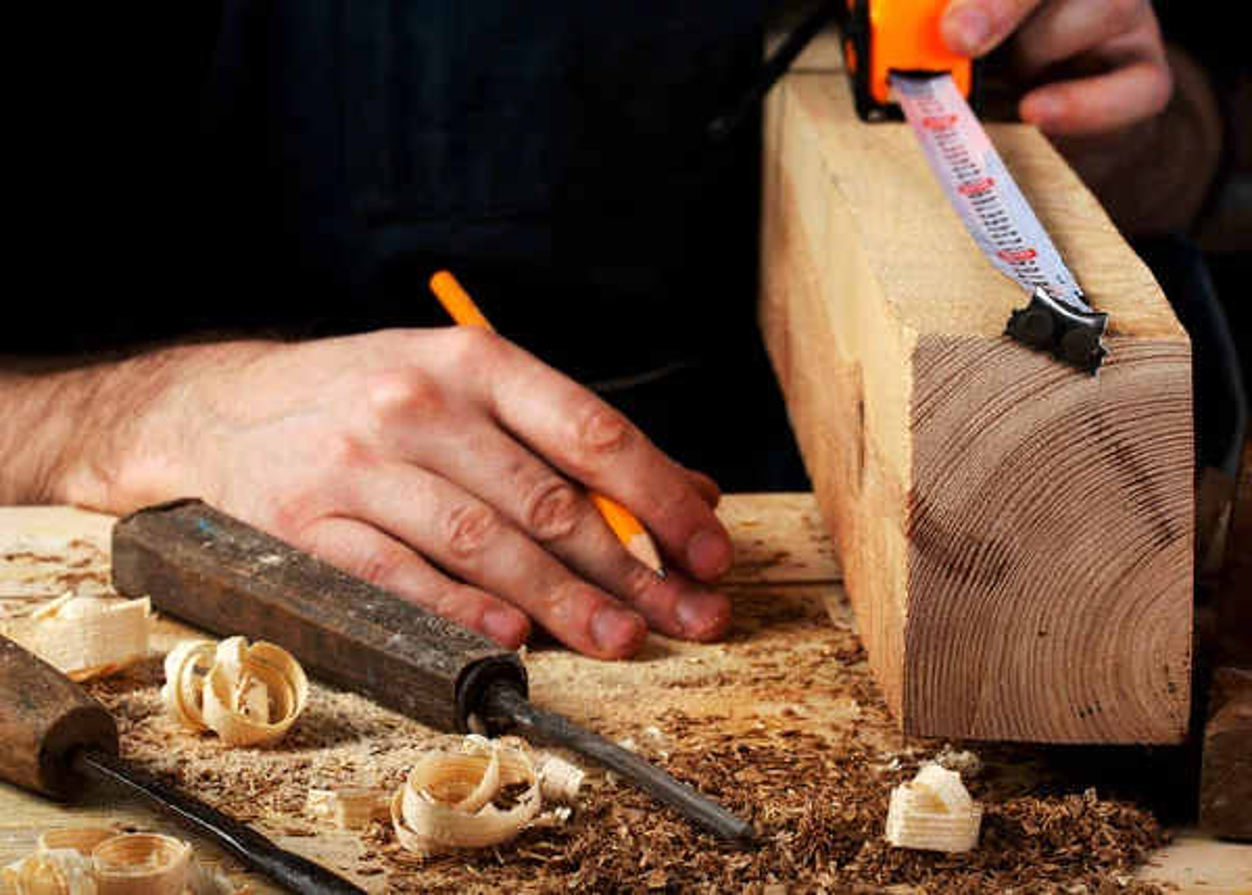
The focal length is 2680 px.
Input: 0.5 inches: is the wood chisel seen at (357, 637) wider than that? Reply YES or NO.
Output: YES.
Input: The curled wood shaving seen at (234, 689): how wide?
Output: 1.5 inches.
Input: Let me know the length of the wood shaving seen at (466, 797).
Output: 1.5 inches.
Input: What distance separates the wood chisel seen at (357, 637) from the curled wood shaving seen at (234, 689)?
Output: 1.5 inches.
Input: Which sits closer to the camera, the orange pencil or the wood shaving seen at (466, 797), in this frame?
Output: The wood shaving.
